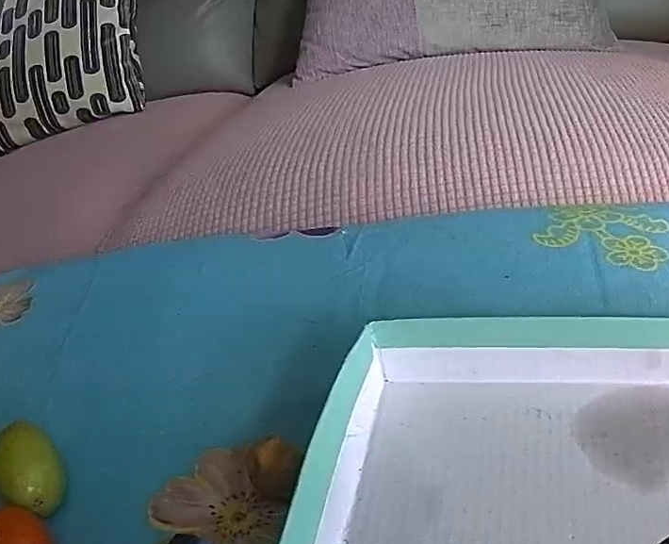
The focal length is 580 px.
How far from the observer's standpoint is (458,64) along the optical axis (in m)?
0.627

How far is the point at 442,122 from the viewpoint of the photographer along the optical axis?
1.586 ft

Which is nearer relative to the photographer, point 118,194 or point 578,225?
point 578,225

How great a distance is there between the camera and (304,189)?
1.481 ft

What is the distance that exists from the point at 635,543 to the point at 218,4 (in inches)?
39.55

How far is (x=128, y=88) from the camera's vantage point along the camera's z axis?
0.849 m

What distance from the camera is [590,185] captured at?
37.7 centimetres

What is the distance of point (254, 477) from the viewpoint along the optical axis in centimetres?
20.8

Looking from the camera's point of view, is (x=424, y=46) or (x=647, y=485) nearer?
(x=647, y=485)

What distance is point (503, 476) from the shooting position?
190 millimetres

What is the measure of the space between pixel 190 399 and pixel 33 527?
9.9 cm

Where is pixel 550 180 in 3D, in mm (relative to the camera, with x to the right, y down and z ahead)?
(150, -69, 389)

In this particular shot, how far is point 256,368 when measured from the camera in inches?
10.88

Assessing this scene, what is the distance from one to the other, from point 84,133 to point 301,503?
31.50 inches

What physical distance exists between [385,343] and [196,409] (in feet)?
0.323

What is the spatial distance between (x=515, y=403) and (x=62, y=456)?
8.57 inches

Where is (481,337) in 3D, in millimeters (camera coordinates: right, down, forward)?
(58, 25, 220)

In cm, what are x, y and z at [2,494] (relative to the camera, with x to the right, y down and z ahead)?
(-15.6, 9.0, 21.7)

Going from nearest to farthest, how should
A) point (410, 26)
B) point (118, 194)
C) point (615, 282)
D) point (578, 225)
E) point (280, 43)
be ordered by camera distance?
point (615, 282) < point (578, 225) < point (118, 194) < point (410, 26) < point (280, 43)

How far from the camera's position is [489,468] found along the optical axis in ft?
0.636

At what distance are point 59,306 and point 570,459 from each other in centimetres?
34.4

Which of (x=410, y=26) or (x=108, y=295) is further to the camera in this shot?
(x=410, y=26)

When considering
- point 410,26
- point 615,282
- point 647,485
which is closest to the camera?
point 647,485
